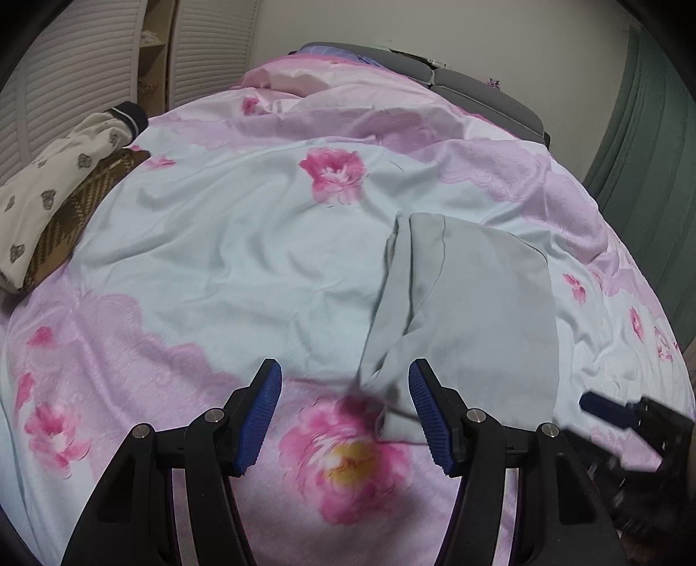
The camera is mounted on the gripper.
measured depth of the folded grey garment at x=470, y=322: 0.185 m.
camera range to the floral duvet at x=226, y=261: 0.182 m.
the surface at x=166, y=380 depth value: 0.129 m.
